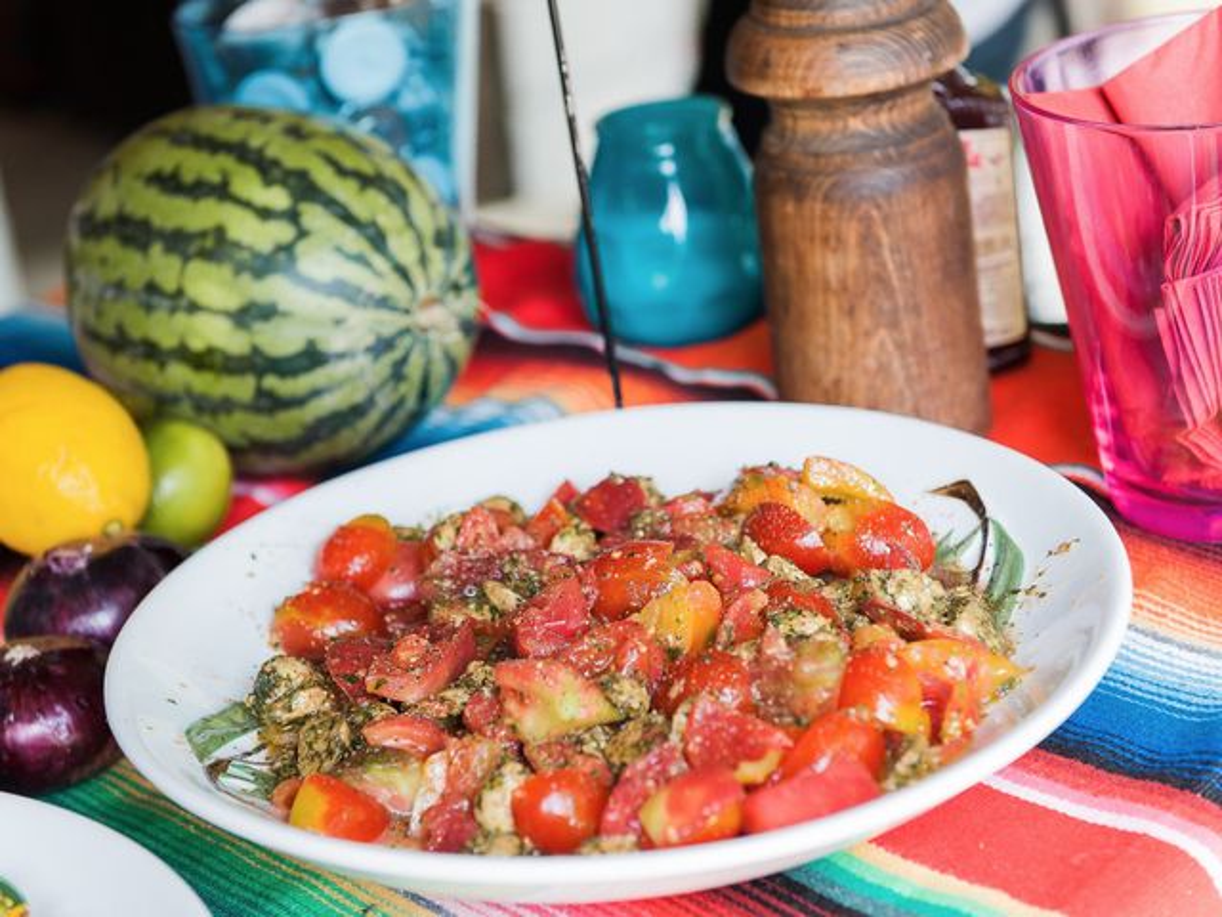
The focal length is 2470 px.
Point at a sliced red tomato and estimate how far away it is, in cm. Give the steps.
Position in the image: (810, 795)
Edges: (743, 816), (869, 774)
Size in the image = √((869 - 743)² + (816 - 774)²) = 133 px
Actual size ≈ 4.4 cm
Depth = focal length · actual size / size in the image = 2470 · 4.4 / 133 = 81.7 cm
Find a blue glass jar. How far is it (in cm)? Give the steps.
Position in the image: (673, 224)
Edges: (665, 102), (680, 342)
Size in the image = √((680 - 665)² + (342 - 102)²) = 240 px
Actual size ≈ 12.1 cm
Depth = focal length · actual size / size in the image = 2470 · 12.1 / 240 = 124.5 cm
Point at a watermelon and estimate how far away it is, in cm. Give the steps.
Position in the image: (270, 283)
Edges: (71, 214), (464, 356)
Size in the image = √((464 - 71)² + (356 - 214)²) = 418 px
Actual size ≈ 20.0 cm
Depth = focal length · actual size / size in the image = 2470 · 20.0 / 418 = 118.2 cm
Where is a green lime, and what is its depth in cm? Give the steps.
Position in the image: (186, 482)
Edges: (182, 421), (189, 547)
Size in the image = √((189 - 182)² + (547 - 421)²) = 126 px
Actual size ≈ 5.9 cm
Depth = focal length · actual size / size in the image = 2470 · 5.9 / 126 = 115.7 cm
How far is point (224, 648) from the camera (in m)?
0.982
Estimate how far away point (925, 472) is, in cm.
101.0
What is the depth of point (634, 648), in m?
0.900
